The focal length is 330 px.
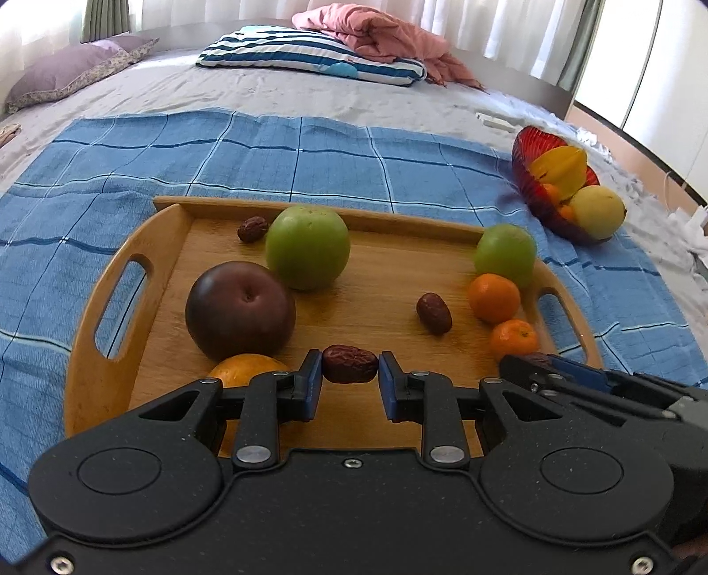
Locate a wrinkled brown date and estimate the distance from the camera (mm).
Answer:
(349, 369), 145 mm

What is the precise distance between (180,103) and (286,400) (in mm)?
669

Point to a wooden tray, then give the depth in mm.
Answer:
(383,269), 270 mm

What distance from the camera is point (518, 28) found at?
1.104 meters

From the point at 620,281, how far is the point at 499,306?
0.971 feet

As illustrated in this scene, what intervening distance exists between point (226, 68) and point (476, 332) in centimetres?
98.6

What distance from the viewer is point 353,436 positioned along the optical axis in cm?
17.4

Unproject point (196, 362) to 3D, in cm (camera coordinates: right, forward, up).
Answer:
(-9.7, 18.5, -5.2)

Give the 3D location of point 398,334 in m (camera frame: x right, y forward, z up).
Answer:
(0.032, 0.229, -0.039)

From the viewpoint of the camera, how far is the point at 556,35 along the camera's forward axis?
3.581 ft

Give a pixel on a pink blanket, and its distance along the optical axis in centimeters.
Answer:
(376, 35), 78.6 centimeters

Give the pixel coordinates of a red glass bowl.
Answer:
[526,146]

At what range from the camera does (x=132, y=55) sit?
2.860ft

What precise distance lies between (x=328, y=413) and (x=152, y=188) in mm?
283

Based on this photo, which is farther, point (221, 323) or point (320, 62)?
point (320, 62)

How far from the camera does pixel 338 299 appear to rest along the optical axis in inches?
9.47

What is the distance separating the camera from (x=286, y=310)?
0.608ft

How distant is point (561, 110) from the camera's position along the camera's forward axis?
4.376 ft

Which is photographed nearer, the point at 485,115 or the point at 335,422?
the point at 335,422

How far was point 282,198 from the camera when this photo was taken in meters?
0.325

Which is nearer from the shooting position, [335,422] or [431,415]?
[431,415]

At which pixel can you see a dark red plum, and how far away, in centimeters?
(240, 309), 16.8 centimeters
